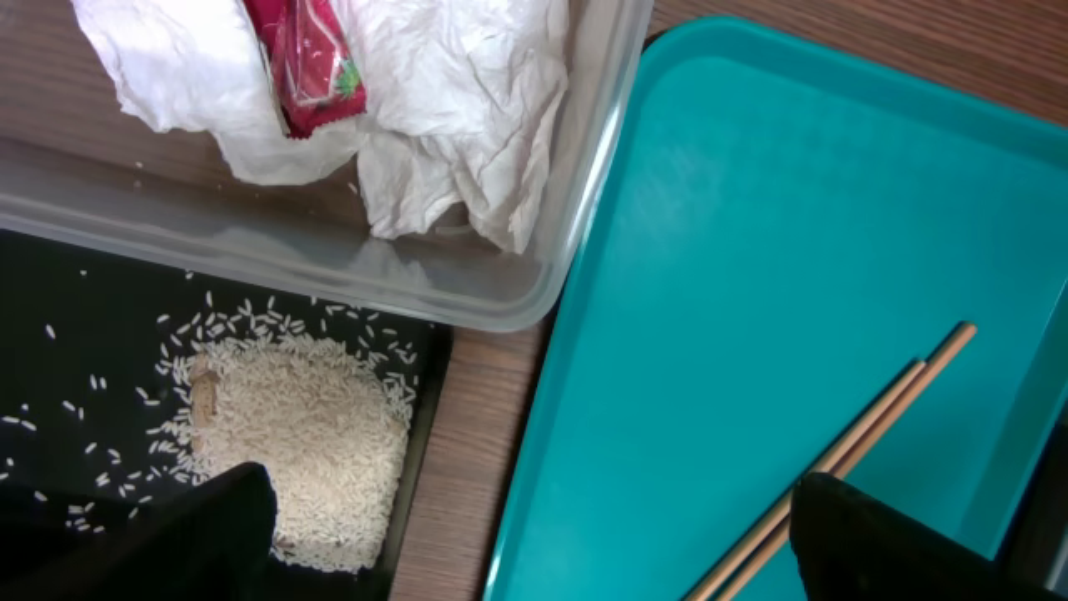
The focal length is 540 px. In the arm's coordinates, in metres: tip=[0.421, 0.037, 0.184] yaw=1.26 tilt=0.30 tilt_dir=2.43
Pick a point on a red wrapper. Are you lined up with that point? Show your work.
Red wrapper: at (321, 92)
Where the gripper would land: (489, 303)
Error right in the image ≈ -0.069 m
Error up in the image ≈ 0.094 m
Image right, in the arm's axes = (cos(yaw), sin(yaw)) = (cos(1.26), sin(1.26)) = (0.306, 0.952)
Image up, in the arm's axes = (-sin(yaw), cos(yaw)) = (-0.952, 0.306)
Move = error right × image right + error up × image up = -0.069 × (0.306, 0.952) + 0.094 × (-0.952, 0.306) = (-0.111, -0.037) m
Goal = tip + move = (0.421, 0.037) + (-0.111, -0.037) = (0.310, 0.000) m
Length of the move = √((-0.111)² + (-0.037)²) = 0.117 m
Lined up (within 0.02 m)? 0.117 ≥ 0.02, so no
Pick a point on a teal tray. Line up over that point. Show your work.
Teal tray: at (831, 211)
Where the gripper would land: (489, 303)
Error right in the image ≈ 0.182 m
Error up in the image ≈ 0.049 m
Image right, in the arm's axes = (cos(yaw), sin(yaw)) = (cos(1.26), sin(1.26)) = (0.306, 0.952)
Image up, in the arm's axes = (-sin(yaw), cos(yaw)) = (-0.952, 0.306)
Move = error right × image right + error up × image up = 0.182 × (0.306, 0.952) + 0.049 × (-0.952, 0.306) = (0.009, 0.188) m
Goal = tip + move = (0.421, 0.037) + (0.009, 0.188) = (0.430, 0.225) m
Length of the move = √(0.009² + 0.188²) = 0.188 m
Lined up before the move (within 0.02 m)? 0.188 ≥ 0.02, so no
